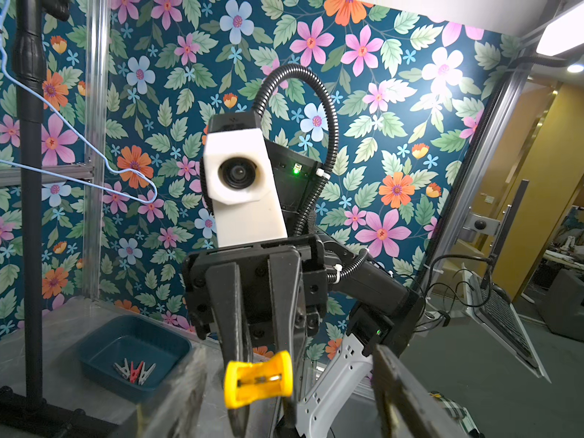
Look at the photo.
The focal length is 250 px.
- I'd like the distance from the camera to the spot at pixel (173, 383). [cm] Just the number.
= 7.2
- What depth does the camera see the spot at pixel (193, 244) at, in cm? Just the number.
= 77.2
- hey which is further back, the spot at pixel (180, 392) or the spot at pixel (420, 209)
= spot at pixel (420, 209)
- Tell me how far into the scene the spot at pixel (112, 207) sits, measured from the camera. [cm] Just the number.
= 78.2
- Where along the depth axis is the spot at pixel (496, 25), counting from the camera, in cm? Just the number.
= 52.7
